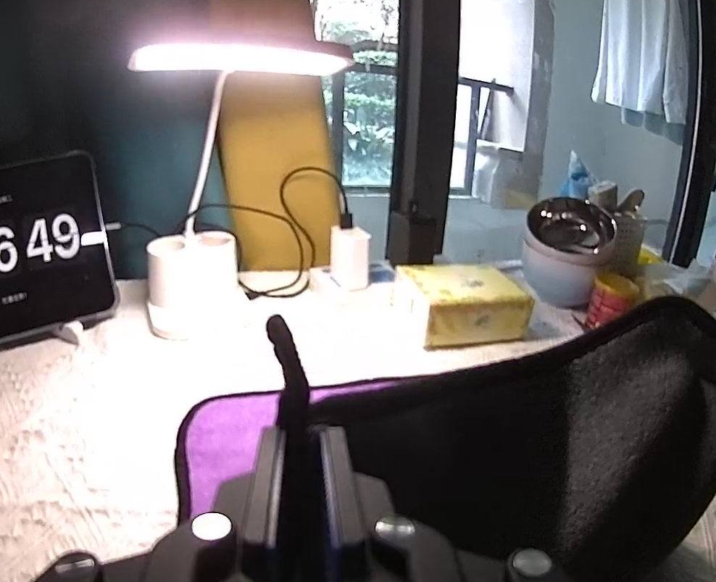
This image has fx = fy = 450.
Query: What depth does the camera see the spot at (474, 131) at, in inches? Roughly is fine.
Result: Estimated at 91 in.
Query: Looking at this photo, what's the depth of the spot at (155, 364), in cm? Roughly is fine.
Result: Roughly 35 cm from the viewpoint.
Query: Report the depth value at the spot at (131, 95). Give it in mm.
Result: Roughly 376 mm from the viewpoint.
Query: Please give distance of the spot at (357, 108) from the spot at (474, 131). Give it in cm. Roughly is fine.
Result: I get 65 cm.
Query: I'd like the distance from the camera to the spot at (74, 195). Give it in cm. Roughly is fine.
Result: The spot at (74, 195) sits about 38 cm away.
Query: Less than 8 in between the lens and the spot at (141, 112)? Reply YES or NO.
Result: NO
